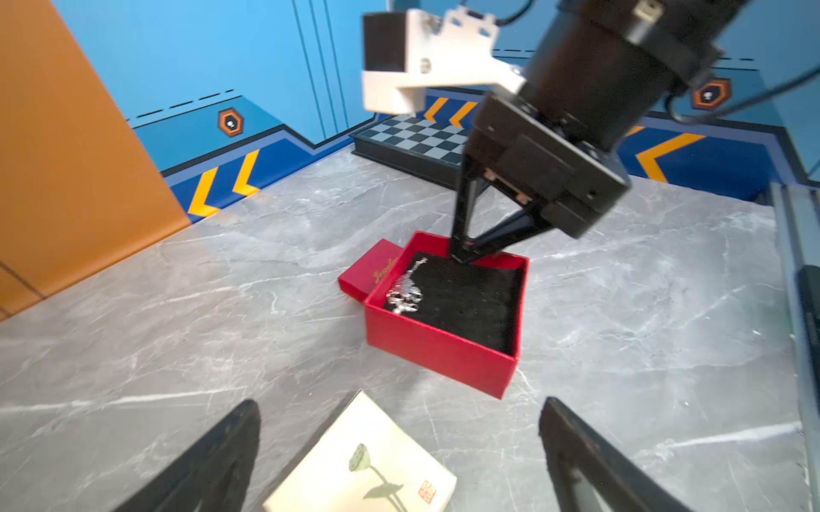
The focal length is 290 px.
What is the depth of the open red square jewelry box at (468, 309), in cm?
16.6
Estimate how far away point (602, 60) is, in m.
0.110
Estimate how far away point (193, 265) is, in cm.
40.7
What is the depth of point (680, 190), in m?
0.453
